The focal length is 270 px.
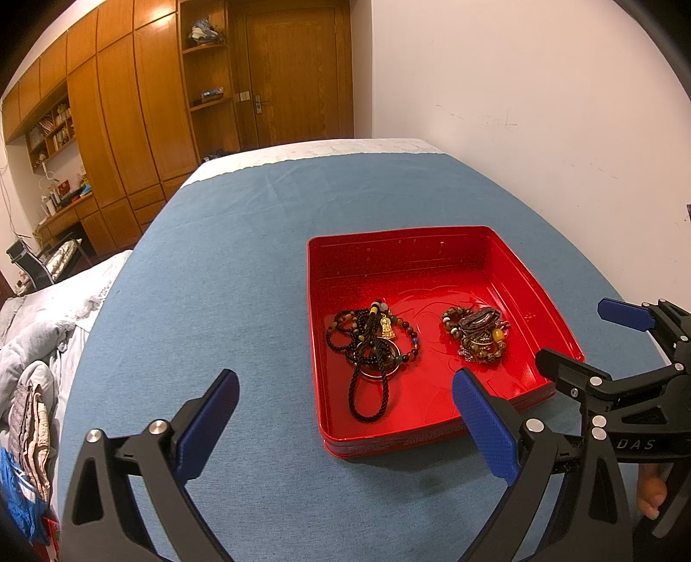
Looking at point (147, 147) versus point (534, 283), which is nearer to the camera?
point (534, 283)

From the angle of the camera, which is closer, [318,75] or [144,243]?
[144,243]

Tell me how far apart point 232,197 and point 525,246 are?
26.00 inches

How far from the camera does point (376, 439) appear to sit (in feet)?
0.506

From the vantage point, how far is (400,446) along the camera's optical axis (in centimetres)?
18.1

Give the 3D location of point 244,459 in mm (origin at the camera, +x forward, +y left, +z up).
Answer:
(188, 89, -147)

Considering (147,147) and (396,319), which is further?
(147,147)

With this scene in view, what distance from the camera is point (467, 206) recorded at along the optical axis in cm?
51.4

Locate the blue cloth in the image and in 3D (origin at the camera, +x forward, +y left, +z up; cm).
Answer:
(225, 268), at (37.6, 18.4, 3.8)

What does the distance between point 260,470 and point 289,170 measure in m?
0.728

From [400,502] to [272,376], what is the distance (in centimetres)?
17.1

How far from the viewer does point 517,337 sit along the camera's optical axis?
0.271m

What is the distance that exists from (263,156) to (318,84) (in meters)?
1.697

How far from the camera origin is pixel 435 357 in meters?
0.263

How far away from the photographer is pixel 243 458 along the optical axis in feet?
0.622

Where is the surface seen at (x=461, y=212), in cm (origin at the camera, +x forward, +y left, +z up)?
(49.1, -24.1, 16.7)

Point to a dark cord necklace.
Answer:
(372,359)

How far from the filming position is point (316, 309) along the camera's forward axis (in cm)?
27.4

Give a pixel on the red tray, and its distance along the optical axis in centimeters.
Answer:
(432,249), 33.8 centimeters

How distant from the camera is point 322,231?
0.437 metres
